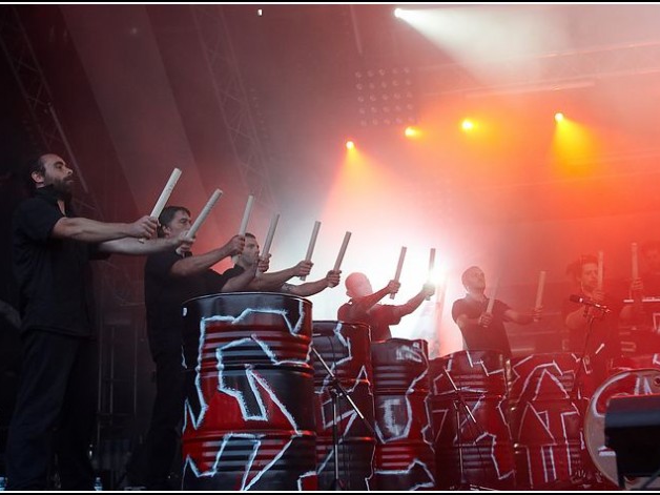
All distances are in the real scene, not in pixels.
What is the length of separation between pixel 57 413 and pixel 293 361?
3.09 ft

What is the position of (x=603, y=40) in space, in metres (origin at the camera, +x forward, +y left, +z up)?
(7.77, -2.47, 1.86)

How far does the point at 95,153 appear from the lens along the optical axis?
737 cm

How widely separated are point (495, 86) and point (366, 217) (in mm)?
1884

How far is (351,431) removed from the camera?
3867 mm

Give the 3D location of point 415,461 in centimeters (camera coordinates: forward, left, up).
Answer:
(422, -42, -105)

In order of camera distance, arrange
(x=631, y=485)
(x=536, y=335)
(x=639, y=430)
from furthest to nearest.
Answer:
(x=536, y=335) → (x=631, y=485) → (x=639, y=430)

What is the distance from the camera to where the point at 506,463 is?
4.75 m

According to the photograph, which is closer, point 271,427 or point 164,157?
point 271,427

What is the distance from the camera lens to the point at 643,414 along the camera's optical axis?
273cm

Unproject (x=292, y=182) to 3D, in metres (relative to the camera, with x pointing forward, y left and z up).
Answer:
(8.61, 0.37, 0.65)

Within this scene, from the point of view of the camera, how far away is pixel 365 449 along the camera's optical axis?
3902 mm

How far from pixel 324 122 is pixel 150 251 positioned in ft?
16.2

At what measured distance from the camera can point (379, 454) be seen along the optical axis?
419 centimetres

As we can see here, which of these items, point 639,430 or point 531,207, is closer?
point 639,430

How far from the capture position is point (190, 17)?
23.6 feet

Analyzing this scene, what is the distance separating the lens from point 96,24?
23.2ft

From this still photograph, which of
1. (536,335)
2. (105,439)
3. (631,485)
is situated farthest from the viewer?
(536,335)

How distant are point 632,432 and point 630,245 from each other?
6478 mm

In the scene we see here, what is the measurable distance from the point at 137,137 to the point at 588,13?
4.05 meters

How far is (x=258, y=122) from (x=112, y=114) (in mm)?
1337

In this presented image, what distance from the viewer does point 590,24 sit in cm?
760

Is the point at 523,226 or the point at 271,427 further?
the point at 523,226
